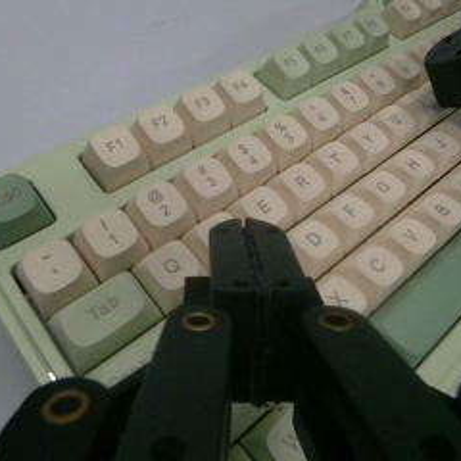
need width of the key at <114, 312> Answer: ~0.7 inches
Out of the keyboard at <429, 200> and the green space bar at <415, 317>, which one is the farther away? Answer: The keyboard
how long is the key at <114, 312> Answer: ~1.0 inches
